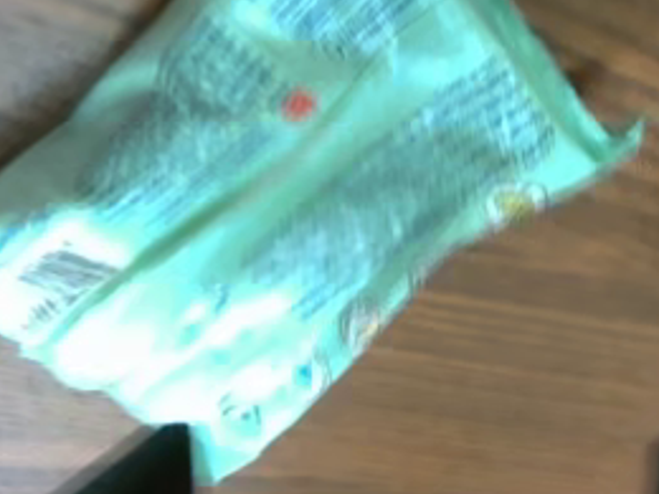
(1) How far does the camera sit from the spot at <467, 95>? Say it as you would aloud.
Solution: Fourteen centimetres.
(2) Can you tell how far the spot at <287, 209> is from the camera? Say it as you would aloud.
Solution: Fifteen centimetres.
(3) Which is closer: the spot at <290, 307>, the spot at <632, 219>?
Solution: The spot at <290, 307>.
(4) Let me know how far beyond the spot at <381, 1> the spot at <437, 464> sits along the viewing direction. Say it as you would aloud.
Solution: Eleven centimetres.
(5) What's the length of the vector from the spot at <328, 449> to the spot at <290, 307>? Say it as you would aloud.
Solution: Eight centimetres.
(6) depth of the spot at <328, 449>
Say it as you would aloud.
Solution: Twenty-three centimetres.
